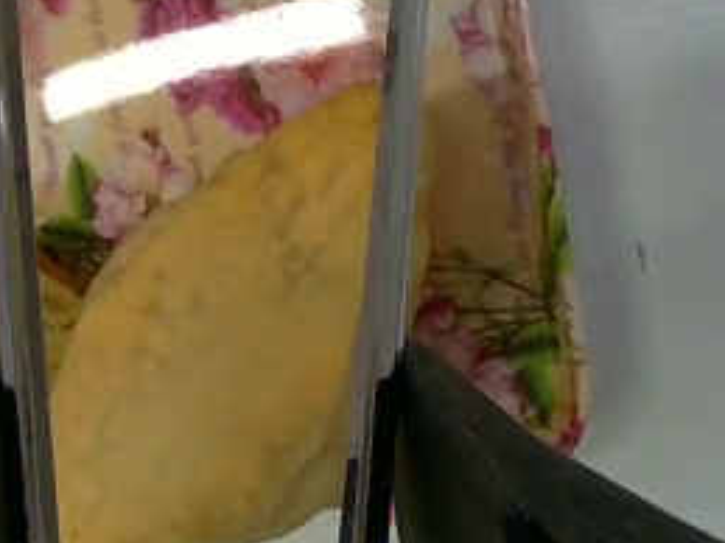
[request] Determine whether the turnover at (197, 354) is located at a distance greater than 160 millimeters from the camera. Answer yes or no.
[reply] Yes.
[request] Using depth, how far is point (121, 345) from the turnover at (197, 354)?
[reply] 22 millimeters.
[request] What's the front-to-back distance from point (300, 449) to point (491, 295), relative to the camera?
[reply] 37 millimeters.
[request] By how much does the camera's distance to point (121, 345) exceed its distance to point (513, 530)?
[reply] 162 millimeters.
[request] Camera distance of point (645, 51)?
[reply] 242 millimeters.
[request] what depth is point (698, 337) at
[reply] 251 millimeters.
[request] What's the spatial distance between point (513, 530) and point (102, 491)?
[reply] 183 millimeters.
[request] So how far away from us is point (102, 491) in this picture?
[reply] 251 millimeters.
